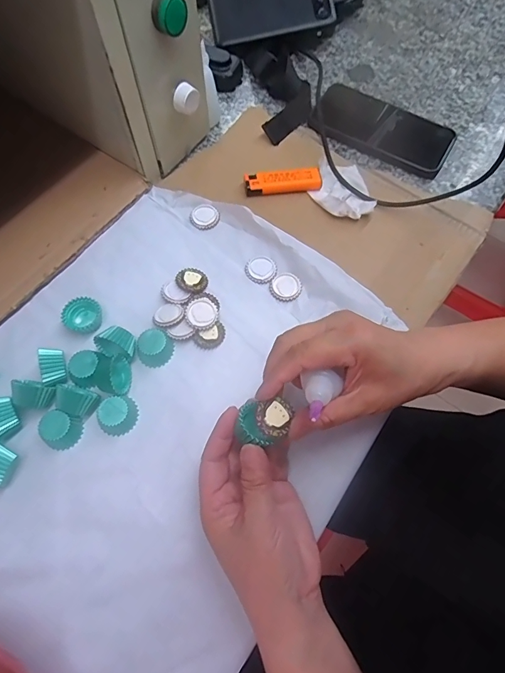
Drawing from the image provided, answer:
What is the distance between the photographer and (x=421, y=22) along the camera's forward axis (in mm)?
566

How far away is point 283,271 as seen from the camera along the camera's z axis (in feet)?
1.214

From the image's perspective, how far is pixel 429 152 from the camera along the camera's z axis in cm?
45.5

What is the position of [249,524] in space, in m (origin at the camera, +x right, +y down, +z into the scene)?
(-0.002, 0.118, 0.247)

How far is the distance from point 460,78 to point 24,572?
0.707 metres

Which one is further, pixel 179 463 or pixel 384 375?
pixel 179 463

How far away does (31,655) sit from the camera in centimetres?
25.3

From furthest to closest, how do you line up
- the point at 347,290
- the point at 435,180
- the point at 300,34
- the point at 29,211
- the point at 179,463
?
the point at 300,34, the point at 435,180, the point at 29,211, the point at 347,290, the point at 179,463

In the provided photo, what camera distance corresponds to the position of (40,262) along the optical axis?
0.371 m

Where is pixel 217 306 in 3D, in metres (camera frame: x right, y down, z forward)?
(-0.031, -0.028, 0.360)

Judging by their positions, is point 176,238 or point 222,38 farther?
point 222,38

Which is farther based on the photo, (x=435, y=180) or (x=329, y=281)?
(x=435, y=180)

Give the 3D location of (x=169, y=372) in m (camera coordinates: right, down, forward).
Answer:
(-0.071, 0.031, 0.339)

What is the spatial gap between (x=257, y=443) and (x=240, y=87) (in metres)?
0.459

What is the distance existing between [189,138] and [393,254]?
252 millimetres

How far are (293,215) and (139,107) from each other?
175 millimetres

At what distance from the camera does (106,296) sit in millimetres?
366

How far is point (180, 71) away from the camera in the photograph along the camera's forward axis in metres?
0.369

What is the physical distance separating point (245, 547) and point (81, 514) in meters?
0.132

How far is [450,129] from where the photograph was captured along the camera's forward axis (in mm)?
465

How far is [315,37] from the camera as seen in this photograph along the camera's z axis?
508mm

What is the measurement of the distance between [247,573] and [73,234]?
33.1 cm

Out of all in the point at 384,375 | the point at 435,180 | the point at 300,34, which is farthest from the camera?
the point at 300,34
